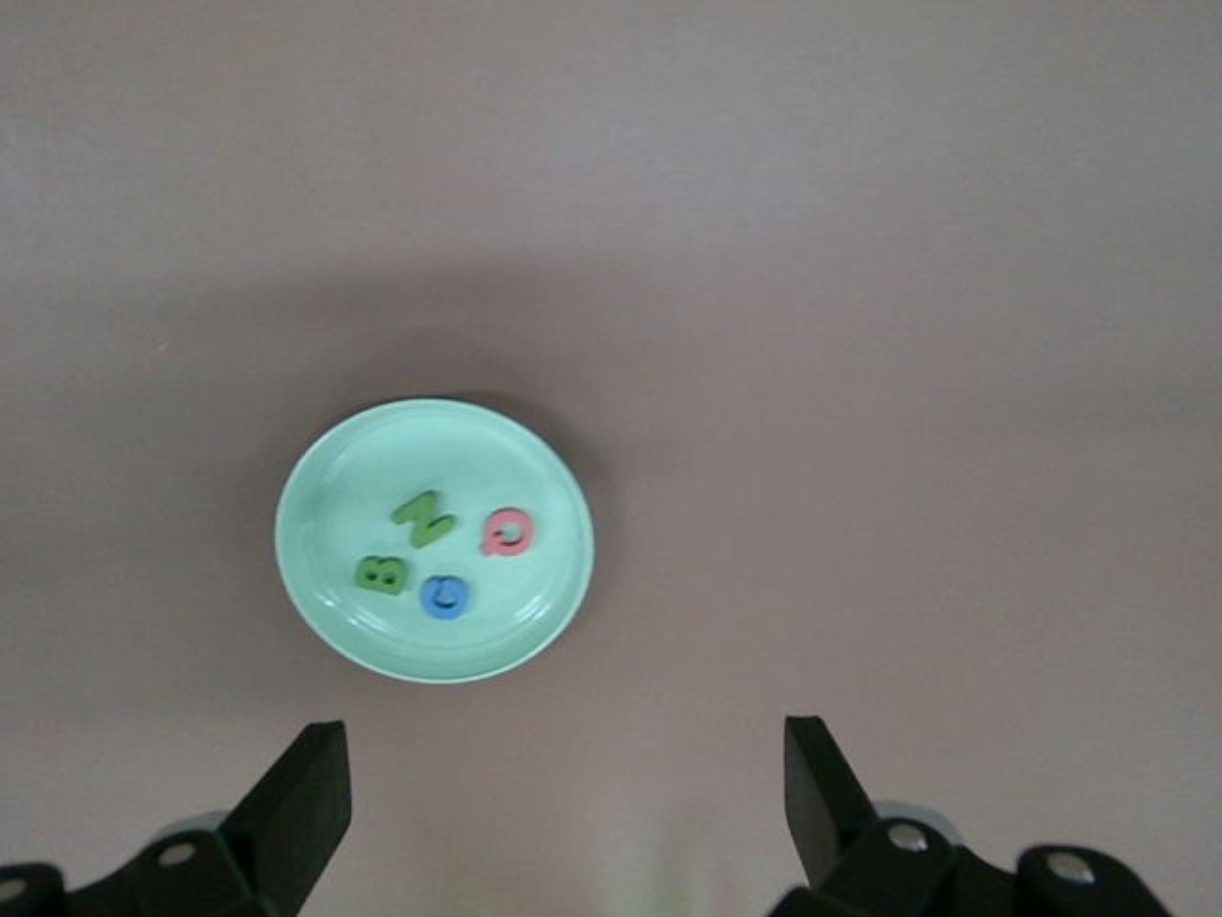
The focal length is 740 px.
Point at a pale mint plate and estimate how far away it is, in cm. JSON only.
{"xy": [434, 533], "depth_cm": 48.3}
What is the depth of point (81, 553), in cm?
48.2
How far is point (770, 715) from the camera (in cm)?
55.5
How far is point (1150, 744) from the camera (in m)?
0.586
